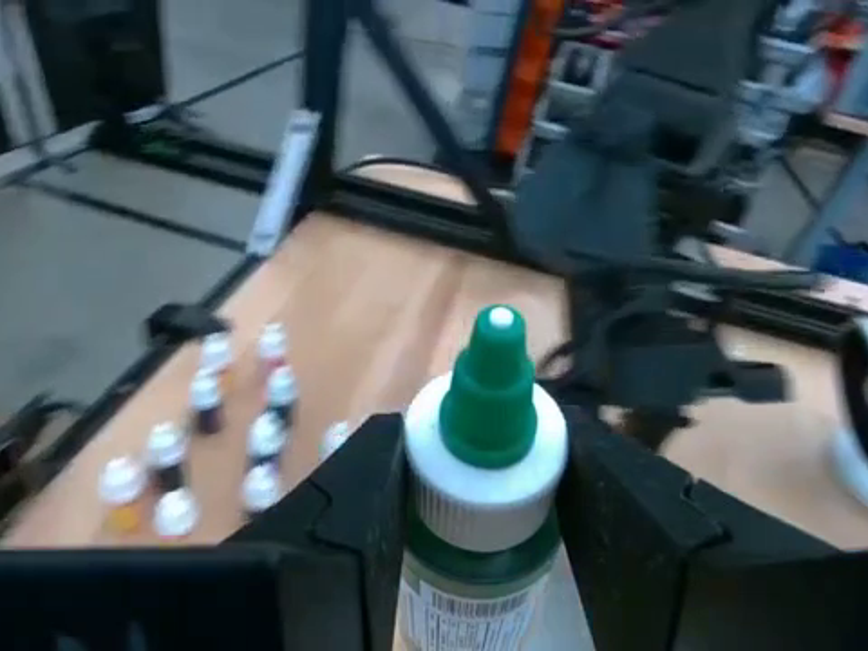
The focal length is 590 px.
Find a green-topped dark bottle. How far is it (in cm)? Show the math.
Location: (485, 442)
Endpoints: (413, 476), (557, 481)
Span in pixels = sqrt((557 - 413)^2 + (481 - 476)^2) = 144 px
Physical span ≈ 2.1 cm
Distance = focal length * physical span / span in pixels = 590 * 2.1 / 144 = 8.6 cm
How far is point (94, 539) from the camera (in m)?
0.318
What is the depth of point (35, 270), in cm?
172.8
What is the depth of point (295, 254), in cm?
57.0
